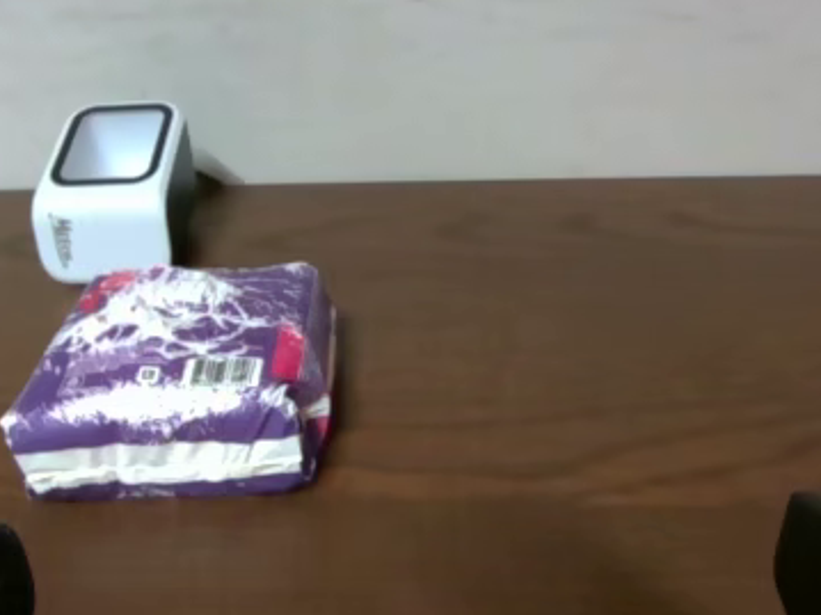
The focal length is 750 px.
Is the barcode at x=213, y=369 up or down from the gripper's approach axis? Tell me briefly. The gripper should go down.
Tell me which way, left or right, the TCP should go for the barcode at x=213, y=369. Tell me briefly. Left, judging by the image.
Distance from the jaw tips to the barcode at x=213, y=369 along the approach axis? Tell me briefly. 7.9 in from the fingertips.
